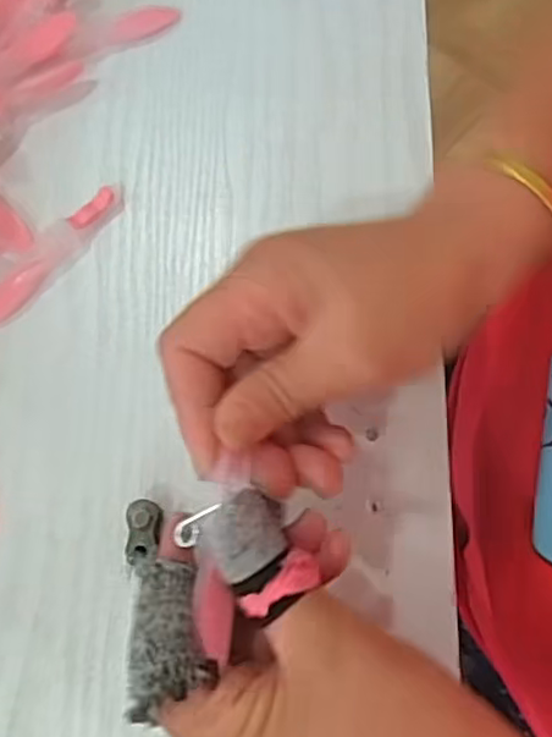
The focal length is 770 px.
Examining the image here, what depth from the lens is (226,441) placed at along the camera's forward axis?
9.66 inches

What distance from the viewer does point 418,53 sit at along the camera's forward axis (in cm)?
33.6

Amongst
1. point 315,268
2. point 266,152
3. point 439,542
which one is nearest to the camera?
point 315,268

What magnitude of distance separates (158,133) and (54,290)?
0.084m

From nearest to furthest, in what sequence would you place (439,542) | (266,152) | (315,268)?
1. (315,268)
2. (439,542)
3. (266,152)

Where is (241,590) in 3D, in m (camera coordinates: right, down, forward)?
(-0.009, 0.062, 0.232)

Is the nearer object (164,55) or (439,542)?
(439,542)

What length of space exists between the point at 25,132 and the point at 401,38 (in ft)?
0.592

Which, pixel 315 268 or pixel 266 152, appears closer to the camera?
pixel 315 268

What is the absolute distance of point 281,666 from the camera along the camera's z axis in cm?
22.0

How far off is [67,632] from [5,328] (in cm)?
12.3

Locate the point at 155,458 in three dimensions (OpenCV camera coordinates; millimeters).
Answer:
(-46, 33, 309)

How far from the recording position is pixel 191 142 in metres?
0.340

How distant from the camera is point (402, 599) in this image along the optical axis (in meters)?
0.284

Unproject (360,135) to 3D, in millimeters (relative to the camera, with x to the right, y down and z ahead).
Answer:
(38, -105, 330)

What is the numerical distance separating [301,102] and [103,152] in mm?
93

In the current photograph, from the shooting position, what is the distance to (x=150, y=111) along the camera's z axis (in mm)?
347

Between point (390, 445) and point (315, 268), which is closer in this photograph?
point (315, 268)

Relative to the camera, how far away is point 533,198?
248 mm

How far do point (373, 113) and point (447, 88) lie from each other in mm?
959

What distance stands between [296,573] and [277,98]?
210 mm

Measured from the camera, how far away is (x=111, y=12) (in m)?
0.365

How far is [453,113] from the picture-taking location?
1189mm
